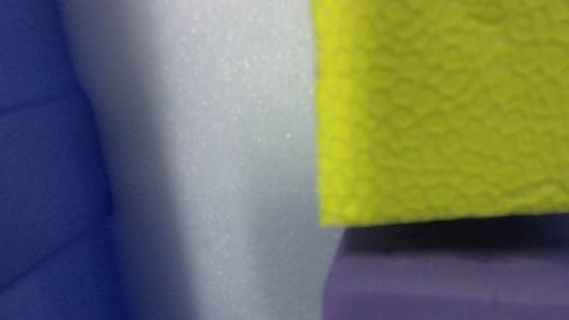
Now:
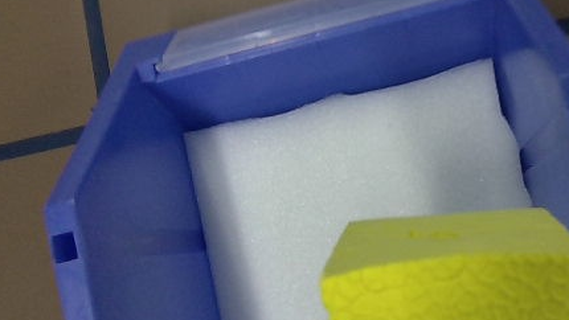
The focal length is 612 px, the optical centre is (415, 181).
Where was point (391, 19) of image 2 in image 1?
out of view
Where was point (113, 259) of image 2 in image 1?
out of view
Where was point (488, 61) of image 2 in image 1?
out of view
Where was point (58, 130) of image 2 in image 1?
out of view
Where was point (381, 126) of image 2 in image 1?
out of view
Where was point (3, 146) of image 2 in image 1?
out of view
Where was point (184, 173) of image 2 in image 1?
out of view
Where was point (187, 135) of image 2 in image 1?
out of view
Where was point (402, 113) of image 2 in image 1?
out of view
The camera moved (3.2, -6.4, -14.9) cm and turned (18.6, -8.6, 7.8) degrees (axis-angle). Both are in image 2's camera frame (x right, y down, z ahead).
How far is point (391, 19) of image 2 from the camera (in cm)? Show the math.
Same point in image 1: out of view, so can't triangulate
Depth by eye ~ 28.6 cm
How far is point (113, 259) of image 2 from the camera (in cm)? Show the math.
Same point in image 1: out of view, so can't triangulate
Depth by eye ~ 23.9 cm
